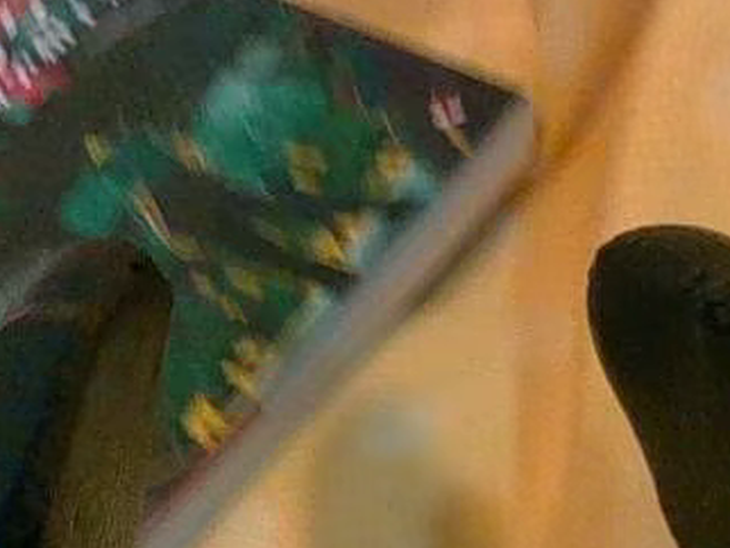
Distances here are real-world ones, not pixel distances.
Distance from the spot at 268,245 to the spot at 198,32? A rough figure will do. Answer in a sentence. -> distance from the spot at 198,32 to the spot at 268,245 is roughly 7 centimetres
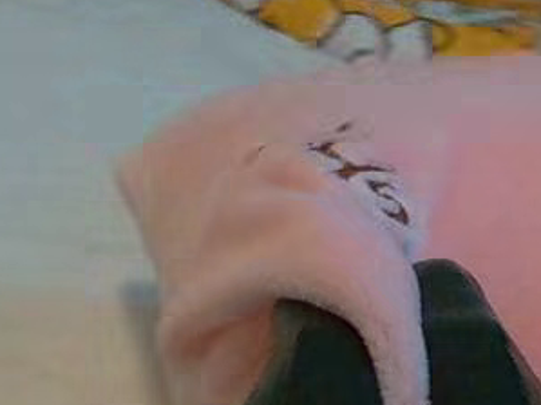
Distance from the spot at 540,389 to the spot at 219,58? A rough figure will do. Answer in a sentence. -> distance from the spot at 219,58 to the spot at 540,389 is roughly 81 centimetres
